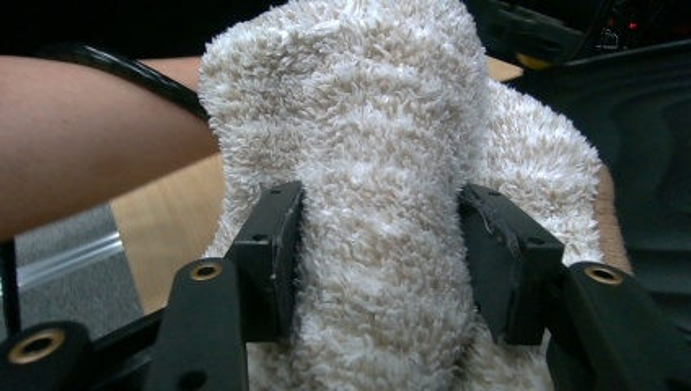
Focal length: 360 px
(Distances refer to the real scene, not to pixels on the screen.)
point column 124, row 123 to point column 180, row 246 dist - 14.8 cm
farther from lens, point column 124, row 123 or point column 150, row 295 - point column 150, row 295
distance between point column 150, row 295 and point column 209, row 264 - 24.4 cm
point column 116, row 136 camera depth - 18.5 cm
